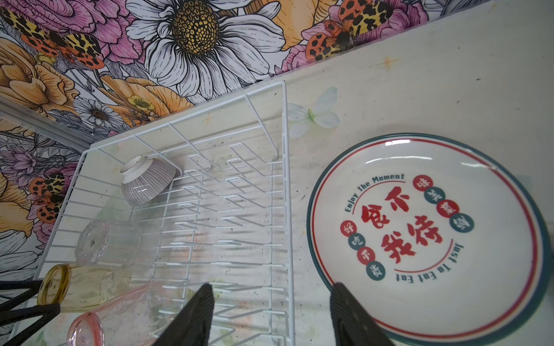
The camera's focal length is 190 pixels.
The direction the stripy grey bowl located at <149, 174> must move sideways to be horizontally centred in the image is right.
Horizontal side of the fingertips where the dish rack located at <220, 213> appears: left
